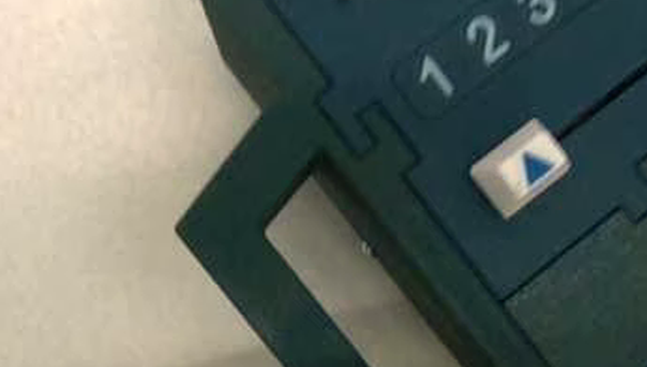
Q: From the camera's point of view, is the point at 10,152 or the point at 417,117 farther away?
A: the point at 10,152
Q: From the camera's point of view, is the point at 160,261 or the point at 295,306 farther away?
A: the point at 160,261
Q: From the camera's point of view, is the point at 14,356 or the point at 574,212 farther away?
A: the point at 14,356
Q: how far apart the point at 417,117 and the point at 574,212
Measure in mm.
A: 42 mm
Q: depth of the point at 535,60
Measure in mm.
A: 187 mm
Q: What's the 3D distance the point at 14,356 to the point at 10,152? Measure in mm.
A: 63 mm
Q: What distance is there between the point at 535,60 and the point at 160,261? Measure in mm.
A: 136 mm
